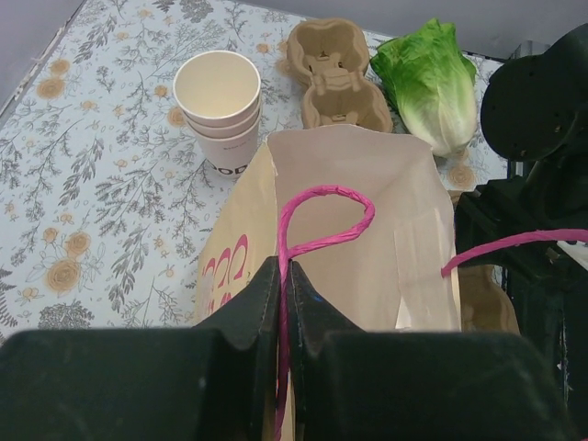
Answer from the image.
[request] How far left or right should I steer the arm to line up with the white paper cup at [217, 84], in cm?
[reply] left 7.4cm
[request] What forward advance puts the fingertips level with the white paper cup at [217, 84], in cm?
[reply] 27.6cm
